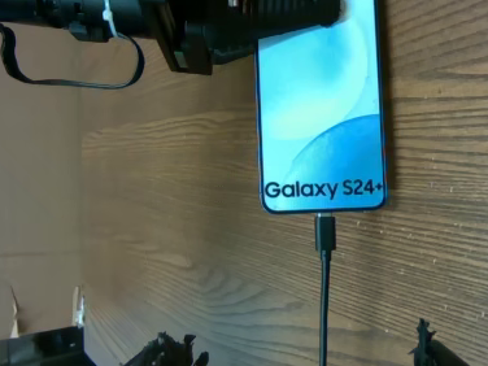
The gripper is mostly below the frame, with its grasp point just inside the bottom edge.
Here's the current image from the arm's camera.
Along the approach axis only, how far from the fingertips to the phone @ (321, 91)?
0.180 metres.
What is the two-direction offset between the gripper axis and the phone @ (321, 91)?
Right 0.007 metres; up 0.030 metres.
